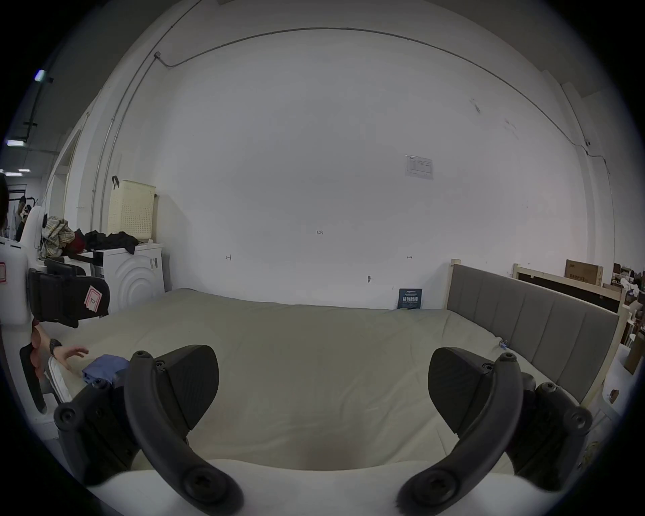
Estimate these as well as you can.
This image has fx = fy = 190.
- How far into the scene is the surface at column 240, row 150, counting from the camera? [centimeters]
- 117.0 cm
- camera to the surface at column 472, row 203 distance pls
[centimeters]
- 112.3 cm
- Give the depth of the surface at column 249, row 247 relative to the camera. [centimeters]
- 123.6 cm
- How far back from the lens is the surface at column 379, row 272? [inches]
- 47.8 in
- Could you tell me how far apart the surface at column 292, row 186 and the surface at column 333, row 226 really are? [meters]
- 0.378 m
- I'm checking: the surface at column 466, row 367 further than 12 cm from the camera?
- no
